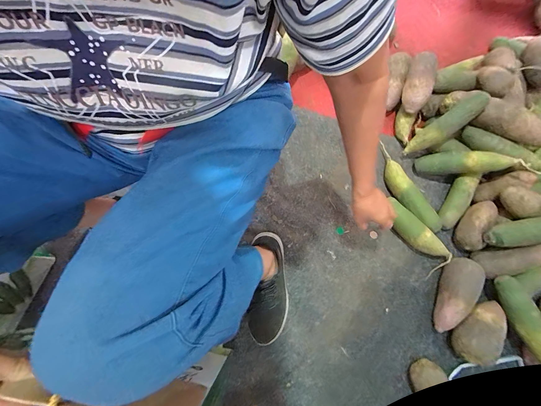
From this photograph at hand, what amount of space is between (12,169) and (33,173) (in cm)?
1.9

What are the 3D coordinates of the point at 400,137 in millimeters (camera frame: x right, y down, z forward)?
(367, -185, 696)

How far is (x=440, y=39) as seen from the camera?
0.865m

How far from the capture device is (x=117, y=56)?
7.64 inches

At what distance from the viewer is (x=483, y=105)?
574 millimetres

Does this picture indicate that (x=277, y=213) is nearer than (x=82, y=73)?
No

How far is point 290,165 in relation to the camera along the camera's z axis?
0.694m

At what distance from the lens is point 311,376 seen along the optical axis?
21.52 inches

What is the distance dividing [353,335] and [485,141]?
579 mm

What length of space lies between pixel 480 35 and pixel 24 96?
119.8 cm

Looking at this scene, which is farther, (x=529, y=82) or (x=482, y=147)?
(x=529, y=82)

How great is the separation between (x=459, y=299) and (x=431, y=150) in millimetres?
388

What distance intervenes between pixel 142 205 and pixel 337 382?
0.573 m

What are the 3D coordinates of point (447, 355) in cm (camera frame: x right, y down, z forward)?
(40.3, 34.8, 56.1)

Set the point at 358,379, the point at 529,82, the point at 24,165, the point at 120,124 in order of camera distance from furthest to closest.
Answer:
1. the point at 529,82
2. the point at 358,379
3. the point at 24,165
4. the point at 120,124

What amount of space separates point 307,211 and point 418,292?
32.9 cm

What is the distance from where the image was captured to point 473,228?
0.582 metres

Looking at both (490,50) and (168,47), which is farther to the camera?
(490,50)

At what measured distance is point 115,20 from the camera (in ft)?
0.581

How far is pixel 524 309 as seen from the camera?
0.511 meters

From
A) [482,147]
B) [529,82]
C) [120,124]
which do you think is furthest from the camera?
[529,82]

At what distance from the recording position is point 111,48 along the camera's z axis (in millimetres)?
190

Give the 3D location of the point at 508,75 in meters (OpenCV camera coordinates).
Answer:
(0.605, -0.323, 0.624)
